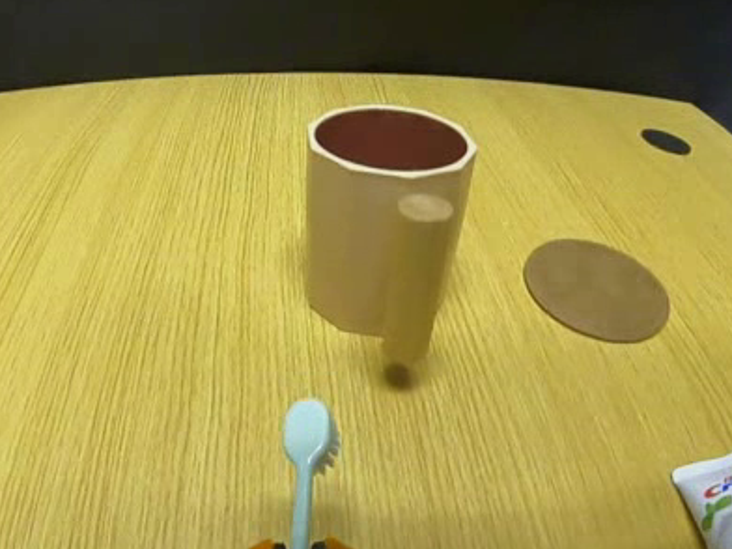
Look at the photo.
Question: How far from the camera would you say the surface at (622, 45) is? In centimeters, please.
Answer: That's 57.6 centimeters.

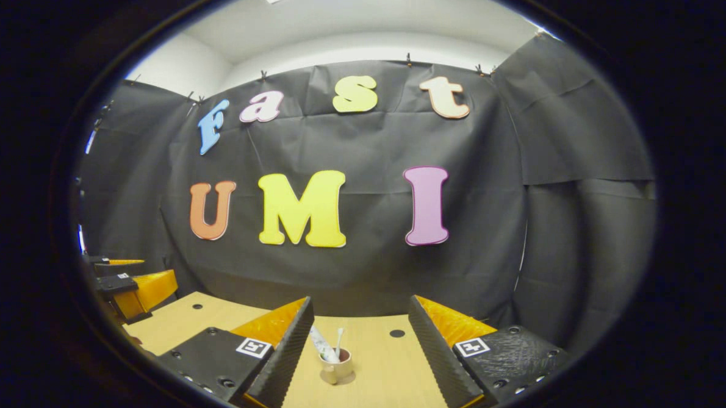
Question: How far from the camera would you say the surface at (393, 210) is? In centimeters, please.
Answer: That's 67.5 centimeters.

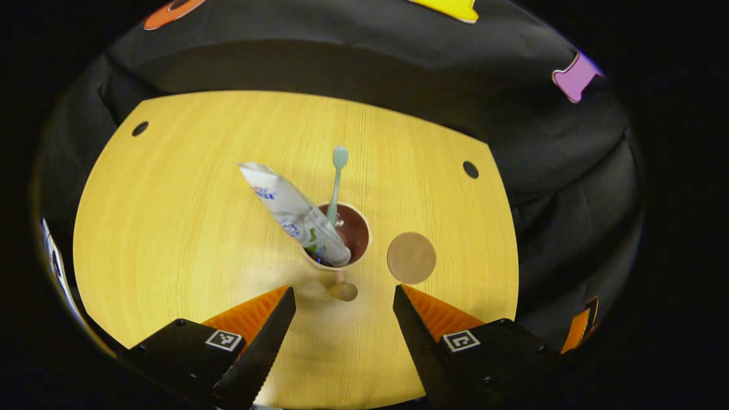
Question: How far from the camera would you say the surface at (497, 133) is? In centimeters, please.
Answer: That's 45.5 centimeters.

